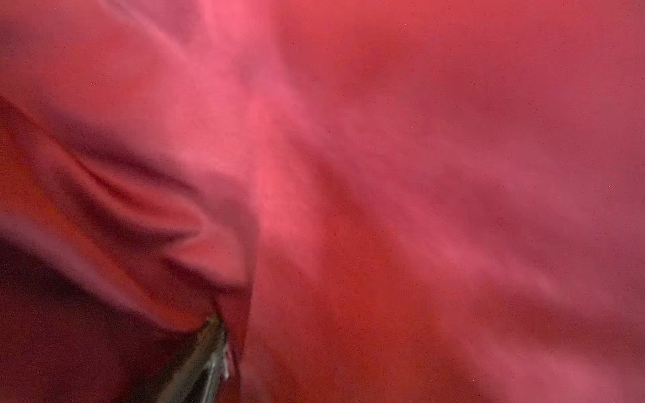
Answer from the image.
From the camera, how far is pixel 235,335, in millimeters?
Its depth is about 89 millimeters.

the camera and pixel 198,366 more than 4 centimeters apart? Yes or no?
Yes

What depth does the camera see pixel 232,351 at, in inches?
Close to 3.5 inches.

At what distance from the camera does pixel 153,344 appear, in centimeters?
8.0 centimeters.

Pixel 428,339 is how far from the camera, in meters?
Close to 0.082 meters.

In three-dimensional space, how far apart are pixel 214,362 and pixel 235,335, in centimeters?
They're about 1.0 centimeters apart.

